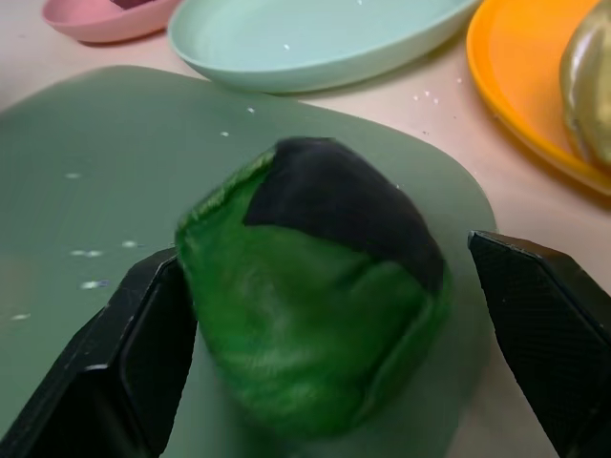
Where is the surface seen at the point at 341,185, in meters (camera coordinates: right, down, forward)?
(0.009, -0.009, 0.081)

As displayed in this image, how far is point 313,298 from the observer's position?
66 mm

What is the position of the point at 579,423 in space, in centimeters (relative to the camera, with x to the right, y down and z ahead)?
(4.6, 3.2, 6.2)

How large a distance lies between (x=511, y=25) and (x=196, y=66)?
15.8cm

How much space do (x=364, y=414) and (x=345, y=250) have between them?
0.030m

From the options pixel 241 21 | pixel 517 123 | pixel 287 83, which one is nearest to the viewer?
pixel 517 123

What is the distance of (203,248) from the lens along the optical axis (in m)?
0.073

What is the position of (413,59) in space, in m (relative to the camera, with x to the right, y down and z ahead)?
(0.055, -0.083, 0.184)

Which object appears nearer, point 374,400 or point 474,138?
point 374,400

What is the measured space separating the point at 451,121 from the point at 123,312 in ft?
0.467

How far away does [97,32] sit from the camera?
0.933ft

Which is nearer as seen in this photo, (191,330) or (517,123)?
(191,330)

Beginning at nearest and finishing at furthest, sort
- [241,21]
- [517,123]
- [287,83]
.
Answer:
[517,123] → [287,83] → [241,21]

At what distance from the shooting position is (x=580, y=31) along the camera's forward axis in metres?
0.120

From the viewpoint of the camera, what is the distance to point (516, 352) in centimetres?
7.7

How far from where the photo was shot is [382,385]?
0.234ft

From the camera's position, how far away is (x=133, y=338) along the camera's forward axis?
0.199ft

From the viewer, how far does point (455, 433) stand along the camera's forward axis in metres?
0.078

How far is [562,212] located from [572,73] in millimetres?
45

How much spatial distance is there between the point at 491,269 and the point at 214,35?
24.2 centimetres

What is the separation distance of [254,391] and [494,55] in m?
0.170

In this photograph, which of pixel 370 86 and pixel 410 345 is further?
pixel 370 86

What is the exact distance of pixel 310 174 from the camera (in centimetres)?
8.0
